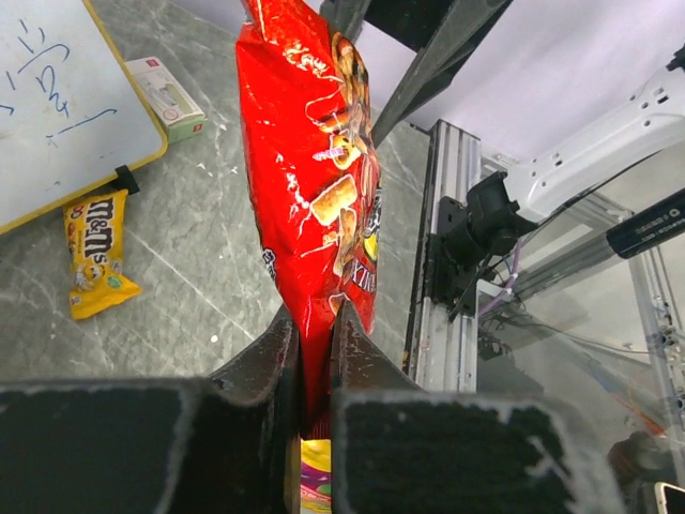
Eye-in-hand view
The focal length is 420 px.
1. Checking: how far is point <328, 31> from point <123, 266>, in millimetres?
390 millimetres or so.
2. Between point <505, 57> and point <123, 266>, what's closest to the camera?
Should be point <123, 266>.
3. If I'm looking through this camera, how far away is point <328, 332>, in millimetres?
It's 115 millimetres away.
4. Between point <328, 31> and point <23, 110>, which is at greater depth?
Farther: point <23, 110>
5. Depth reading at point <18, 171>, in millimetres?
About 391 millimetres from the camera.
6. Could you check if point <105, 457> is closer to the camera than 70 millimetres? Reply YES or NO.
YES
